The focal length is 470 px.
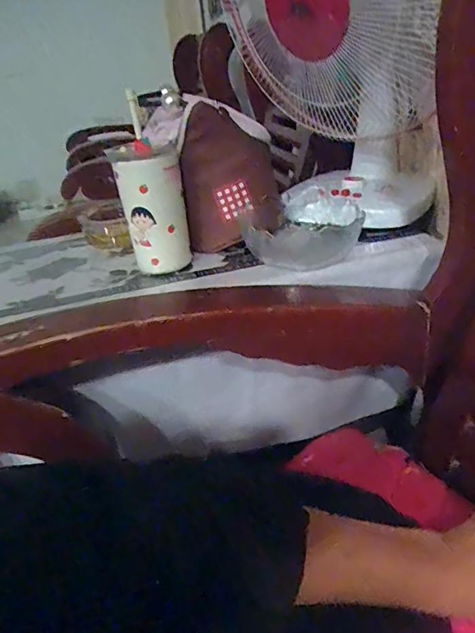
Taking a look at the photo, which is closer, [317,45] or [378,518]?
[378,518]

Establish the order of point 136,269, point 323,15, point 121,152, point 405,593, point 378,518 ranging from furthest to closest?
point 323,15
point 136,269
point 121,152
point 378,518
point 405,593

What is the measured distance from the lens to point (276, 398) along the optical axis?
65.1 cm

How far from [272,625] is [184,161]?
20.50 inches

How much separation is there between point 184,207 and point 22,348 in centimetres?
31.0

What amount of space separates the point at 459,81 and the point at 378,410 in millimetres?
460

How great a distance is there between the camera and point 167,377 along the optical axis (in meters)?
0.60

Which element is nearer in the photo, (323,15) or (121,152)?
(121,152)

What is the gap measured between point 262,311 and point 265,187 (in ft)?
1.14

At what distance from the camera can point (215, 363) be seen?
0.61m

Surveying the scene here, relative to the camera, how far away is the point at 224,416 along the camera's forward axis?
0.65m

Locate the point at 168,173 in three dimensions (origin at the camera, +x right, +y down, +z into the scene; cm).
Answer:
(-8.9, -18.3, 60.6)

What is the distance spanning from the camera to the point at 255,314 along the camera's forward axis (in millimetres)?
500

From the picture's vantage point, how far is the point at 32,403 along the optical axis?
46.5 centimetres

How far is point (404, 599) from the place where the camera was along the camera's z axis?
0.31 m

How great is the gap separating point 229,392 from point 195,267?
0.585ft

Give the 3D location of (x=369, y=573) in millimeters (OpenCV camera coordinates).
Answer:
(87, 169, 310)

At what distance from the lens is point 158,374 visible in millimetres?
590

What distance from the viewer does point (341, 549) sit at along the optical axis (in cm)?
31.7

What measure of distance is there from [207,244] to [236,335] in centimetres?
21.7

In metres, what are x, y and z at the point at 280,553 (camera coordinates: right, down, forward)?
(0.032, 0.173, 0.345)

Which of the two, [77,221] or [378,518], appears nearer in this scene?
[378,518]

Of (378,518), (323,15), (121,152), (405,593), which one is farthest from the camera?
(323,15)
